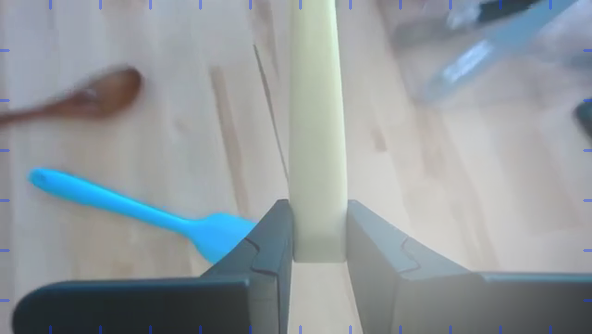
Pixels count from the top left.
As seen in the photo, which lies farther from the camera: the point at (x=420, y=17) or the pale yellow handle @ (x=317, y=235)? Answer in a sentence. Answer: As for the point at (x=420, y=17) and the pale yellow handle @ (x=317, y=235), the farther away is the point at (x=420, y=17).
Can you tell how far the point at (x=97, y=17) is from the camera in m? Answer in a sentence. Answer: In this image, the depth of the point at (x=97, y=17) is roughly 0.277 meters.
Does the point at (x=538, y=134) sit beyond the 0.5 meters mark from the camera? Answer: No
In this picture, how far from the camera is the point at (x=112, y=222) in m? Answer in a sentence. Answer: The point at (x=112, y=222) has a depth from the camera of 0.239 meters.
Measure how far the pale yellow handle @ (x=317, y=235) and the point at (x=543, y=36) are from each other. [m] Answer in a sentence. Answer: The actual distance between the pale yellow handle @ (x=317, y=235) and the point at (x=543, y=36) is close to 0.312 meters.
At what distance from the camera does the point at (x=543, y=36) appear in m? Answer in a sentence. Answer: The point at (x=543, y=36) sits 0.269 meters from the camera.
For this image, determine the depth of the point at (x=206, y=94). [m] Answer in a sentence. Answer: The point at (x=206, y=94) appears at a camera distance of 0.261 meters.
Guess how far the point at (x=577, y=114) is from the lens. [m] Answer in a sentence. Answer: The camera's distance to the point at (x=577, y=114) comes out to 0.254 meters.
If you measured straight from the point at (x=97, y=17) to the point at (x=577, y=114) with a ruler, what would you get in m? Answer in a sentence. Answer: The estimated distance from the point at (x=577, y=114) to the point at (x=97, y=17) is 0.436 meters.
